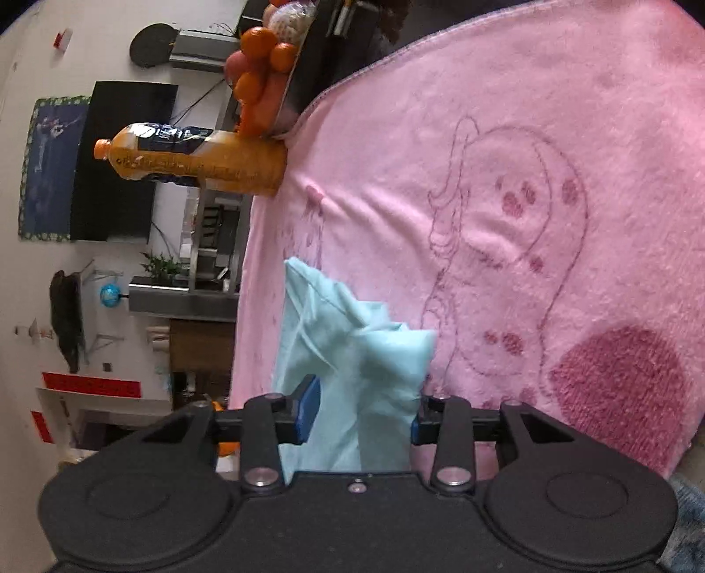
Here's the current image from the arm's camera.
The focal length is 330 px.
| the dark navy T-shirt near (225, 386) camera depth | not visible |
| pink blanket position in the image | (528, 132) |
| pixel of the orange juice bottle | (194, 162) |
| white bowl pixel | not in the image |
